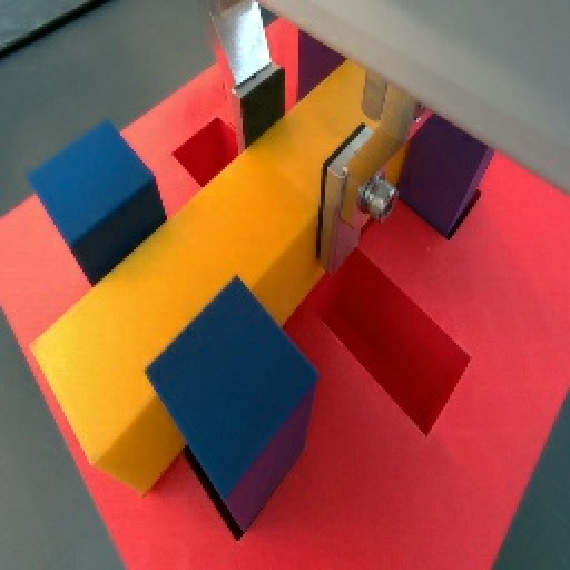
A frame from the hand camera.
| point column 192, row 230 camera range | 12 cm |
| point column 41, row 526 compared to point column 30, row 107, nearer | point column 41, row 526 |
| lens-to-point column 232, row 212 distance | 12 cm |
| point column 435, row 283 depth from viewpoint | 16 cm |
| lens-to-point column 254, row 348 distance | 9 cm |
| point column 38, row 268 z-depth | 16 cm |
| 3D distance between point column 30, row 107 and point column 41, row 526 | 26 cm |
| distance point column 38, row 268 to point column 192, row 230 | 10 cm |
